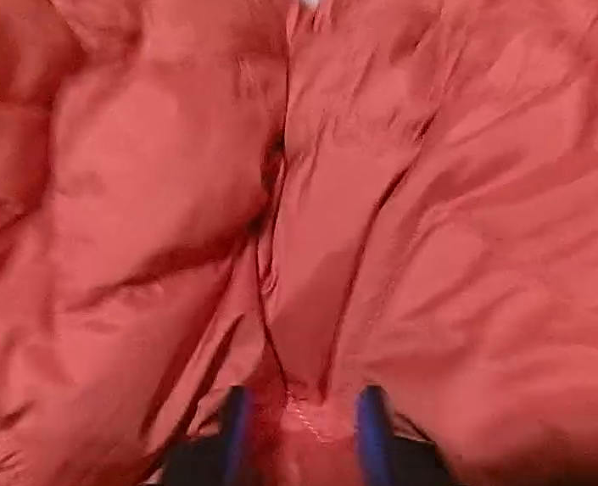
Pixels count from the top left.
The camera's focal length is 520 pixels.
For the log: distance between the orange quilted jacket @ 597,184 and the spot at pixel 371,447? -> 9.9 centimeters
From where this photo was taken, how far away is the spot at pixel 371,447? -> 9.4 centimeters
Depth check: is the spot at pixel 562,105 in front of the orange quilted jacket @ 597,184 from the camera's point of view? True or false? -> false
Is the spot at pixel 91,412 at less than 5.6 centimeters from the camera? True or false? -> false
